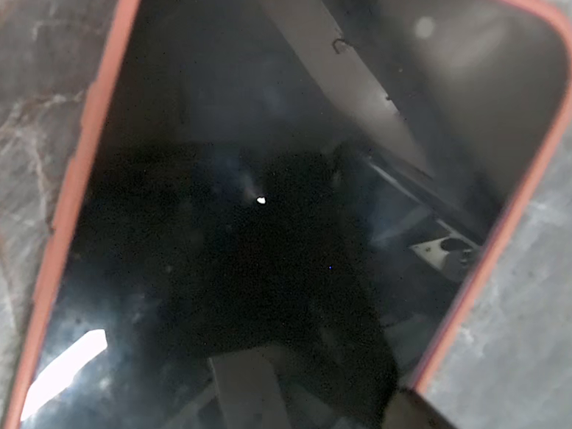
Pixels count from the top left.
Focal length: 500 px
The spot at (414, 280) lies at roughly 10.6 cm from the camera.
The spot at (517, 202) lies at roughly 10.6 cm from the camera.
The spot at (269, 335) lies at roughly 10.2 cm from the camera.
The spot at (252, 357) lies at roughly 10.3 cm from the camera.
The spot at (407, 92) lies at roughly 9.1 cm from the camera.
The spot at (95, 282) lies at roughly 8.6 cm from the camera.
